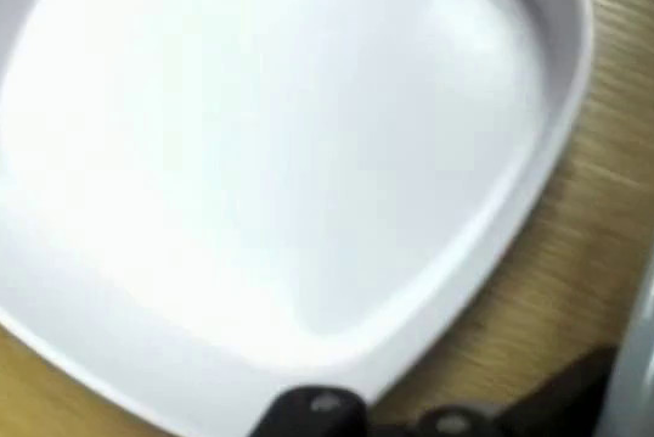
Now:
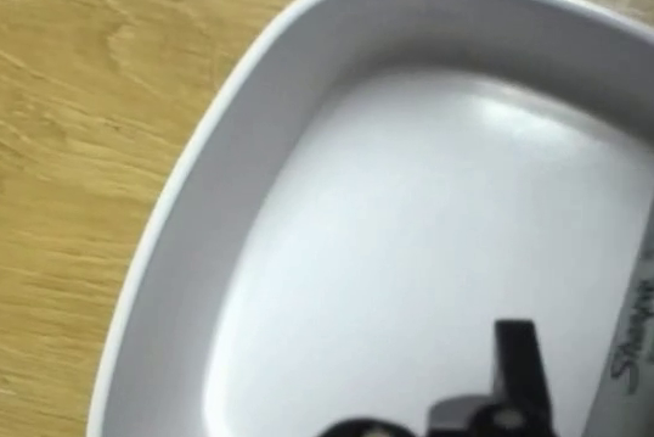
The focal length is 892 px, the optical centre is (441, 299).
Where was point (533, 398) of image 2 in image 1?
on the gripper
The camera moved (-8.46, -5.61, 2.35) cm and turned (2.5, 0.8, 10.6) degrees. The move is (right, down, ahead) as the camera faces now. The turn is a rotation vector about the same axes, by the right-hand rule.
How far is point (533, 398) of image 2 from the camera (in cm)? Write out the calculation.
Same point in image 1: it moves with the camera, so can't triangulate
Depth ≈ 13.7 cm
